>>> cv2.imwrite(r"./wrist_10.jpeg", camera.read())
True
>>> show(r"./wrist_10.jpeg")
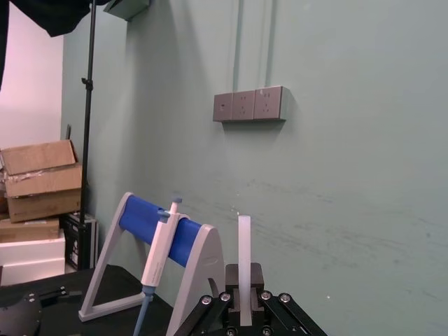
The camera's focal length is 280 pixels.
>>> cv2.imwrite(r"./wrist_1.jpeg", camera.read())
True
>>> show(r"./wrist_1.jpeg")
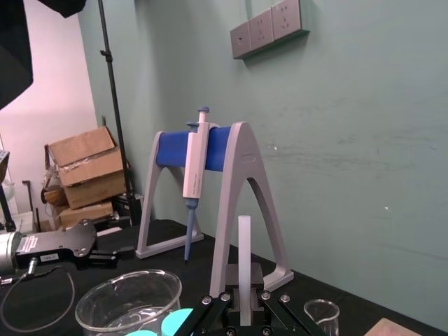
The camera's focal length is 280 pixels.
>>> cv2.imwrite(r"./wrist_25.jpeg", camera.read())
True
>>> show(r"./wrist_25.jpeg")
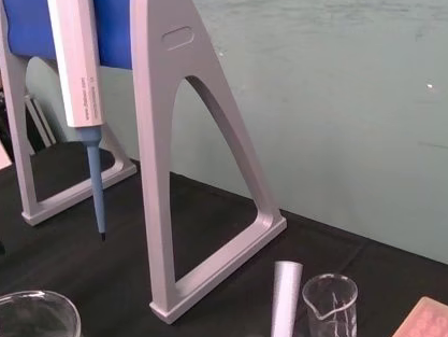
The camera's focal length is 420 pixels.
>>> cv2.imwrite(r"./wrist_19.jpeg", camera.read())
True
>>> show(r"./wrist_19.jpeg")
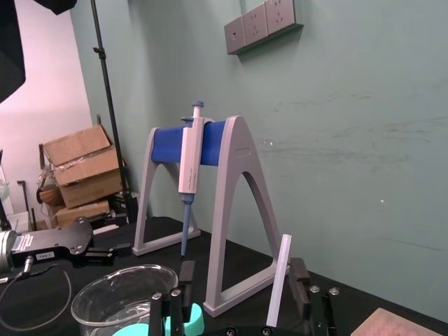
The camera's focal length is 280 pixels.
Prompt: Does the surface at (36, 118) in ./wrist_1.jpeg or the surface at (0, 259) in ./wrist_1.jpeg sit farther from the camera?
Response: Between the surface at (36, 118) in ./wrist_1.jpeg and the surface at (0, 259) in ./wrist_1.jpeg, the one lying at greater depth is the surface at (36, 118) in ./wrist_1.jpeg.

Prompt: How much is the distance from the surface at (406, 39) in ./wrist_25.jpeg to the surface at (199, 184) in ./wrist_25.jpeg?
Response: Measured in 3D, the distance from the surface at (406, 39) in ./wrist_25.jpeg to the surface at (199, 184) in ./wrist_25.jpeg is 0.33 m.

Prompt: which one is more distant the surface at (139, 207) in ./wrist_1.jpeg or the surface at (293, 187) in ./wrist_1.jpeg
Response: Of the surface at (139, 207) in ./wrist_1.jpeg and the surface at (293, 187) in ./wrist_1.jpeg, the more remote from the camera is the surface at (139, 207) in ./wrist_1.jpeg.

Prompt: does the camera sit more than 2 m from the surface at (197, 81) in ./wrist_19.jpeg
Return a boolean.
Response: False

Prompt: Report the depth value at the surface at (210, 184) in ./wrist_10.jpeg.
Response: The depth of the surface at (210, 184) in ./wrist_10.jpeg is 0.96 m.

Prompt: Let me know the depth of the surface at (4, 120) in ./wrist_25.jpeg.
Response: The distance from the camera to the surface at (4, 120) in ./wrist_25.jpeg is 1.06 m.

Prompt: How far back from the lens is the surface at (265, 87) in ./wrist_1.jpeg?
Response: Measured from the camera, the surface at (265, 87) in ./wrist_1.jpeg is 0.82 m away.

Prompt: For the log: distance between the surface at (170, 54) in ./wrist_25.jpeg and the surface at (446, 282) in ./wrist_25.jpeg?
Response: The distance separating the surface at (170, 54) in ./wrist_25.jpeg and the surface at (446, 282) in ./wrist_25.jpeg is roughly 0.29 m.

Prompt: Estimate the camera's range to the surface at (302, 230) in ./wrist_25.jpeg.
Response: The camera is separated from the surface at (302, 230) in ./wrist_25.jpeg by 0.44 m.

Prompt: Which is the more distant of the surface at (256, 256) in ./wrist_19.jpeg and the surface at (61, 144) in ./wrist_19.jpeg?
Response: Between the surface at (256, 256) in ./wrist_19.jpeg and the surface at (61, 144) in ./wrist_19.jpeg, the greater distance from the camera belongs to the surface at (61, 144) in ./wrist_19.jpeg.

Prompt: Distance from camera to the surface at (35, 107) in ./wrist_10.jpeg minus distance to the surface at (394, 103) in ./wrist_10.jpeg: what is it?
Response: The surface at (35, 107) in ./wrist_10.jpeg sits deeper in the scene than the surface at (394, 103) in ./wrist_10.jpeg, by 1.61 m.

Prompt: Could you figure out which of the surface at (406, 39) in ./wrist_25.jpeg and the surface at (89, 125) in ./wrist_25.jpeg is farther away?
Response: Of the surface at (406, 39) in ./wrist_25.jpeg and the surface at (89, 125) in ./wrist_25.jpeg, the more distant from the viewpoint is the surface at (406, 39) in ./wrist_25.jpeg.

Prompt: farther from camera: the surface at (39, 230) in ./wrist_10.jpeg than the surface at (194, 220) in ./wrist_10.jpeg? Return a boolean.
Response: True

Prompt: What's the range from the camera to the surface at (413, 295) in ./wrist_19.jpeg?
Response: Relative to the camera, the surface at (413, 295) in ./wrist_19.jpeg sits at a depth of 0.60 m.

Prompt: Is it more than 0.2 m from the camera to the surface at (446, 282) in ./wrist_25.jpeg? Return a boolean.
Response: True

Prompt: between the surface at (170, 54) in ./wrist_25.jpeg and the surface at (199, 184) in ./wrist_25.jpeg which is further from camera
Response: Of the two, the surface at (170, 54) in ./wrist_25.jpeg and the surface at (199, 184) in ./wrist_25.jpeg, the farther is the surface at (199, 184) in ./wrist_25.jpeg.

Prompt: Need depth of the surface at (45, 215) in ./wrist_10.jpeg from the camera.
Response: The depth of the surface at (45, 215) in ./wrist_10.jpeg is 1.64 m.

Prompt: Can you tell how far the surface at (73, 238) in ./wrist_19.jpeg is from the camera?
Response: From the look of it, the surface at (73, 238) in ./wrist_19.jpeg is 0.39 m from the camera.

